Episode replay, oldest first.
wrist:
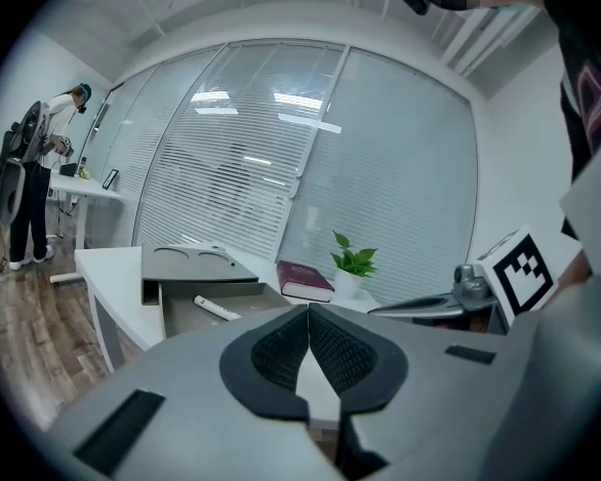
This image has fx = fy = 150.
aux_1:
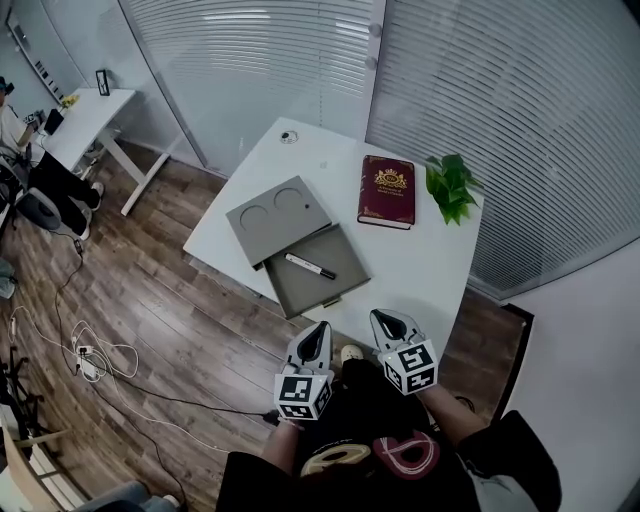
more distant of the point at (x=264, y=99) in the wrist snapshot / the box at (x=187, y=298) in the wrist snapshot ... The point at (x=264, y=99) in the wrist snapshot.
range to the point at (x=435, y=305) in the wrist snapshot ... 123 mm.
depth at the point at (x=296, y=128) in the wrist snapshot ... 697 mm.
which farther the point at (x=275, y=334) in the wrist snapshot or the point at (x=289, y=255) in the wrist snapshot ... The point at (x=289, y=255) in the wrist snapshot.
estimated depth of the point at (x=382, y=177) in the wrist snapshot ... 677 mm.
